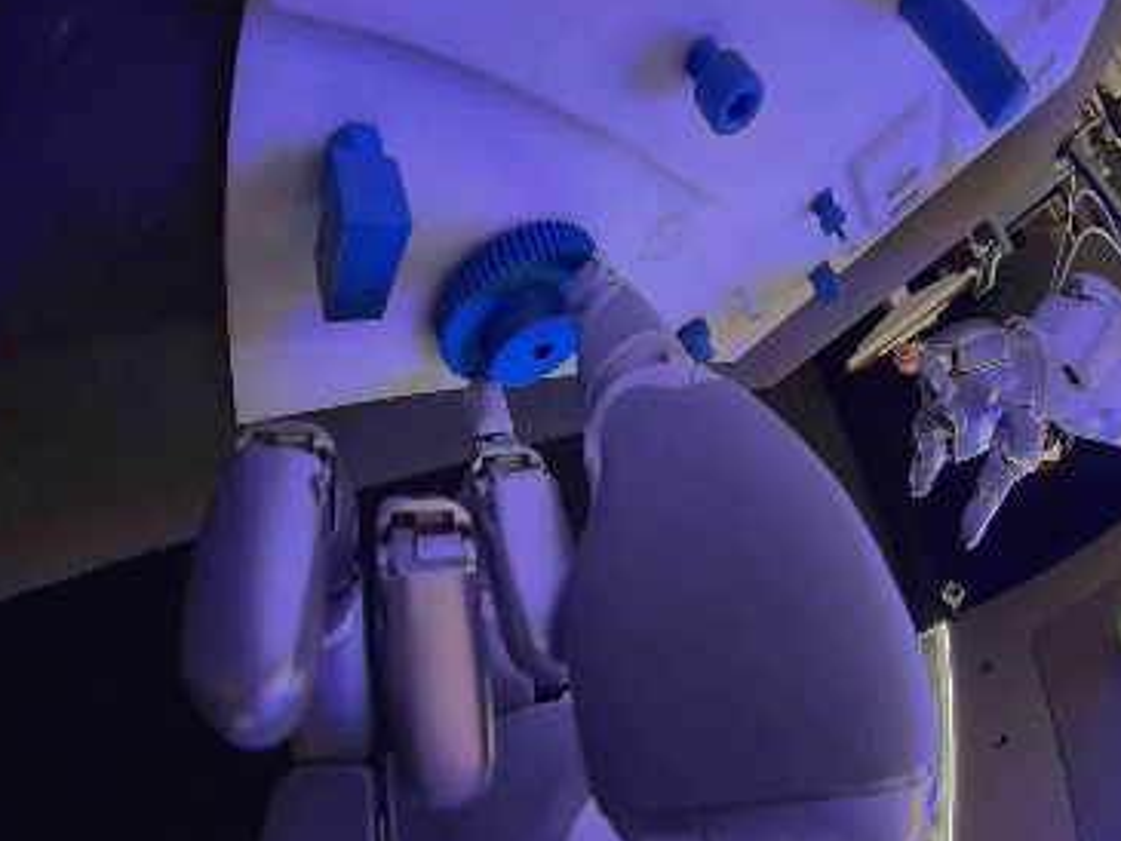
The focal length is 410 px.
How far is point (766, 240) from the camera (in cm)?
19.9
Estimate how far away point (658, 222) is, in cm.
14.4
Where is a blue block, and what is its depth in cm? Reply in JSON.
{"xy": [360, 222], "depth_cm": 5.6}
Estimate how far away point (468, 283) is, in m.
0.111
